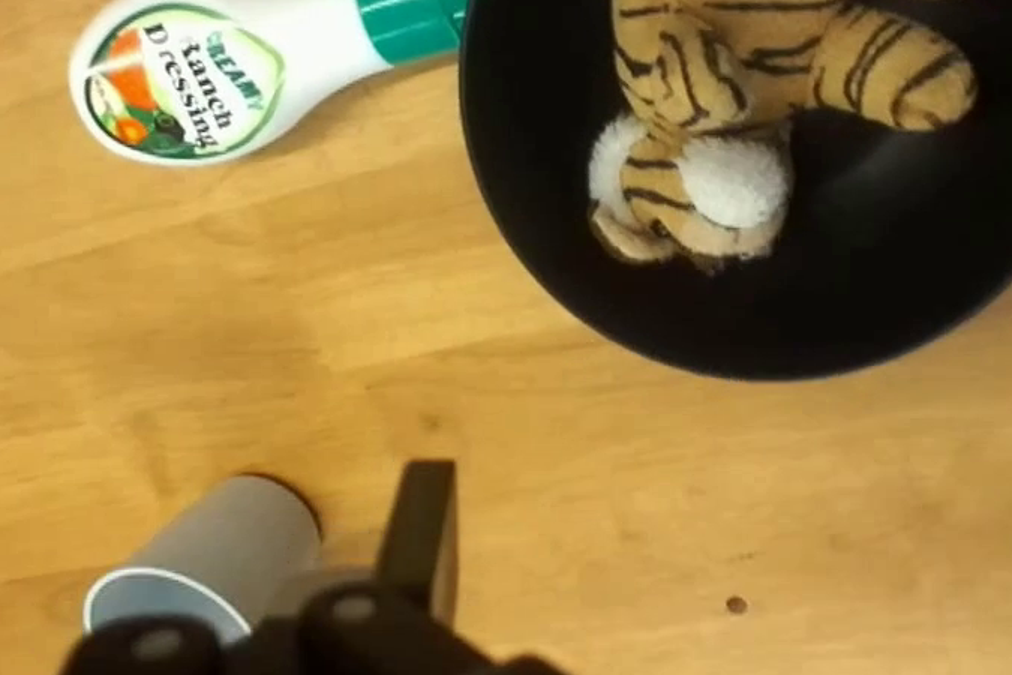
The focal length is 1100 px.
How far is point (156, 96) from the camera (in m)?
0.36
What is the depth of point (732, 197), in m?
0.31
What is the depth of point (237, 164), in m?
0.42
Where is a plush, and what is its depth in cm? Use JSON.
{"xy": [763, 5], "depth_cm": 29.5}
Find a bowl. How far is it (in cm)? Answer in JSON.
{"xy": [868, 290], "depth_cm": 34.3}
